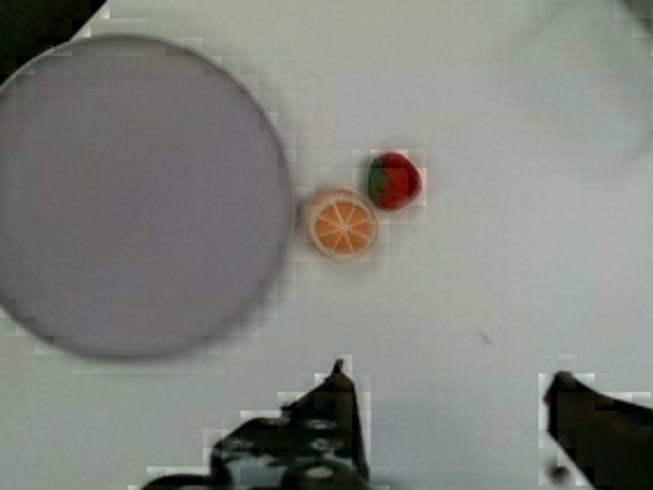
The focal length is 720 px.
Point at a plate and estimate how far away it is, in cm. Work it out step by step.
Location: (127, 194)
Edges: (128, 36), (128, 358)
Size in pixels = 358 - 36 = 322 px
Physical size ≈ 23.3 cm
Depth = focal length · physical size / size in pixels = 720 · 23.3 / 322 = 52.1 cm
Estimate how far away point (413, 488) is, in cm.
54.0
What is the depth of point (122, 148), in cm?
52.3
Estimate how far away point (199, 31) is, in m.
0.536
